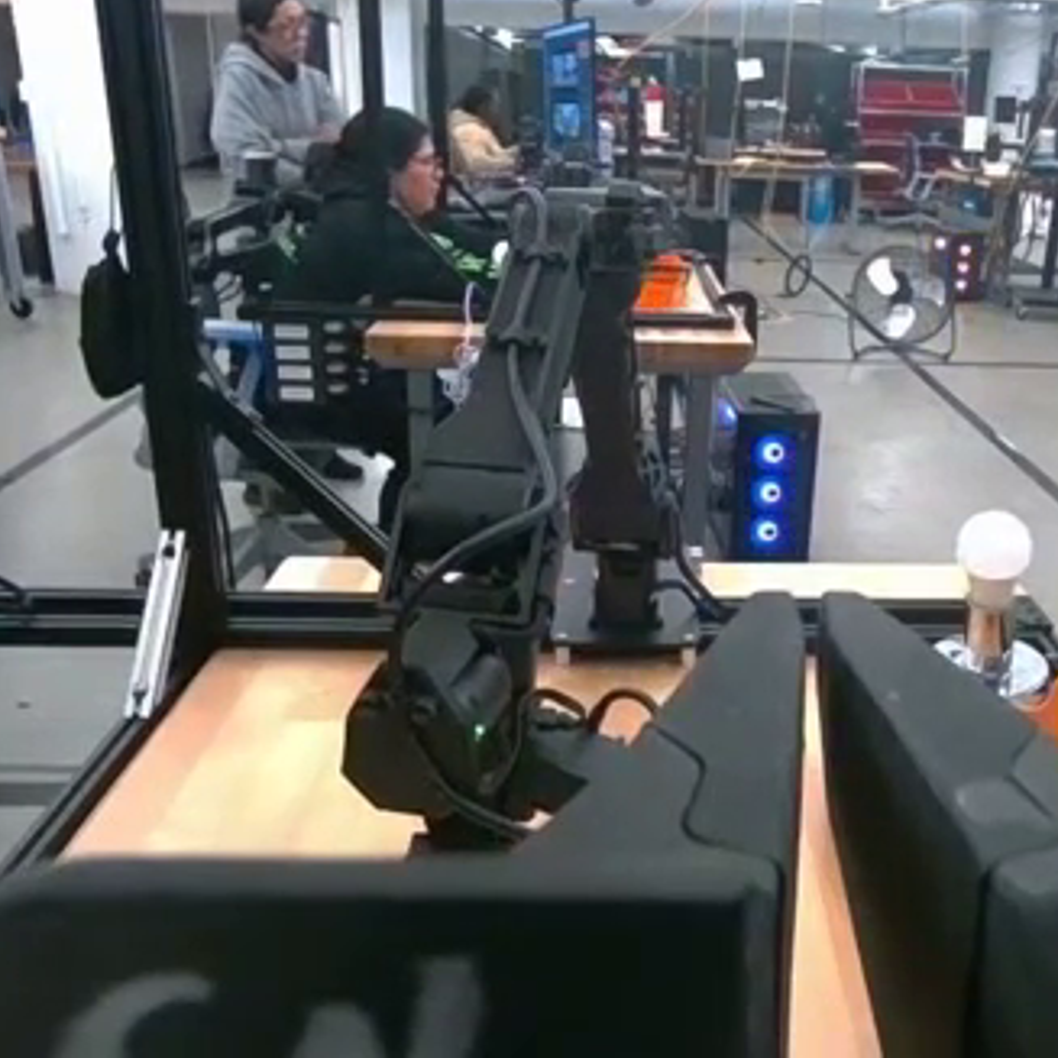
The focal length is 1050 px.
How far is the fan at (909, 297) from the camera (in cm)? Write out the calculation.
Physical size ~ 56.1 cm
Edge pixels: (850, 302), (950, 294)
Size in the image = sqrt((950 - 850)**2 + (302 - 294)**2) = 100 px
Distance from the camera = focal length * physical size / size in the image = 1050 * 56.1 / 100 = 589.0 cm
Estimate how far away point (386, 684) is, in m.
0.470
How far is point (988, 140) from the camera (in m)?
5.317
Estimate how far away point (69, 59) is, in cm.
500.5
